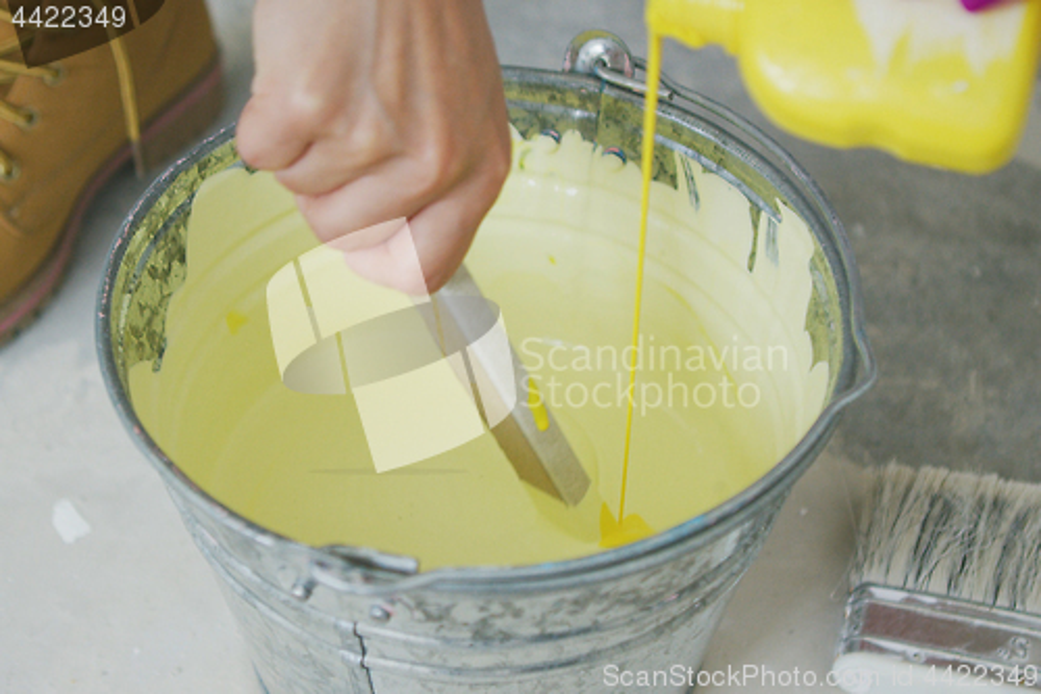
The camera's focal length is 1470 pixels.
how big is the bucket rim lengthwise
Give it in millimeters.
280
Please report the distance between the lens and the bucket rim. Give it in millimeters.
535
